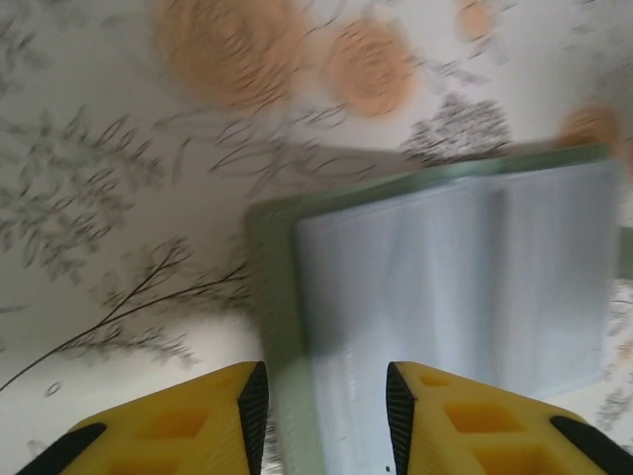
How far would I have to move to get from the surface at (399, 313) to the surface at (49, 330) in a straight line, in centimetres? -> 10.0
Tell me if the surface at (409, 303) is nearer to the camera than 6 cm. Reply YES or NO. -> NO
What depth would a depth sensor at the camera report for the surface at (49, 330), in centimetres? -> 9.6
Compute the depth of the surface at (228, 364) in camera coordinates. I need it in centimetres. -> 11.6
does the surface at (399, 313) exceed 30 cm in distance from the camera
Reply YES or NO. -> NO
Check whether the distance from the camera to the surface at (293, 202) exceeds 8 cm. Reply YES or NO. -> YES
